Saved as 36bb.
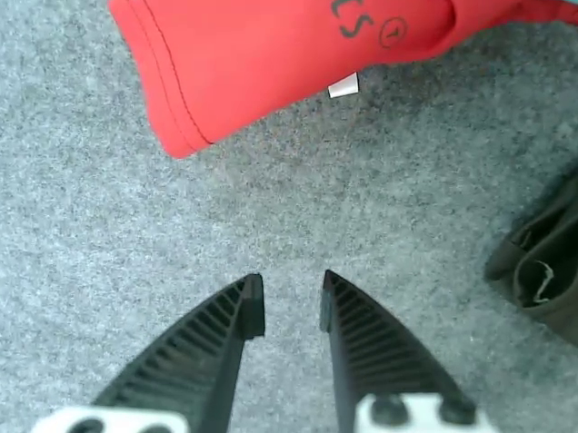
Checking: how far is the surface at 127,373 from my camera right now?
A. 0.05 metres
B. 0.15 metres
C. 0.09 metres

C.

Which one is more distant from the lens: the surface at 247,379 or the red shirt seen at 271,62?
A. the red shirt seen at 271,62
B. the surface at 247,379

B.

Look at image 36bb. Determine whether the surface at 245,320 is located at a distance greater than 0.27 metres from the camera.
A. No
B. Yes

A.

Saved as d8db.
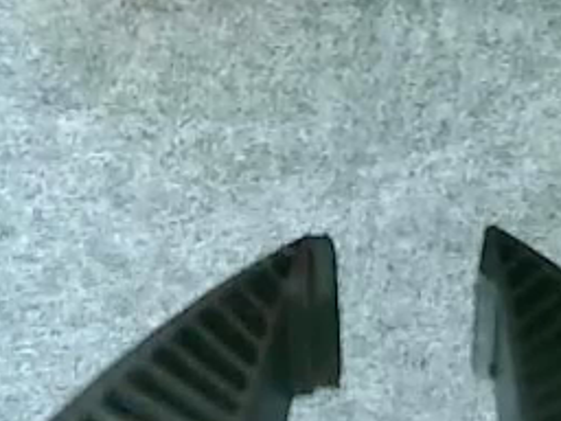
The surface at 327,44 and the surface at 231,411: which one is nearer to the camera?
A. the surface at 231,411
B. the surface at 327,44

A.

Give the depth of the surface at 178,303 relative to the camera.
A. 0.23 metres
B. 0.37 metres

A.

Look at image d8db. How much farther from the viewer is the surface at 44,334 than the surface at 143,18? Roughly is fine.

0.04 metres

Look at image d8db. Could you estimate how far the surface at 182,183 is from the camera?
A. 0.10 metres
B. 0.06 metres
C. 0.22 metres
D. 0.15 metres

C.

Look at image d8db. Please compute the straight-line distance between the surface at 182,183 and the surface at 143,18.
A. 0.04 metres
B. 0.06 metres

A.

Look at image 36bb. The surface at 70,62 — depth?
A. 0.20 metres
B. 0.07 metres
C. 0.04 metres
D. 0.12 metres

A.

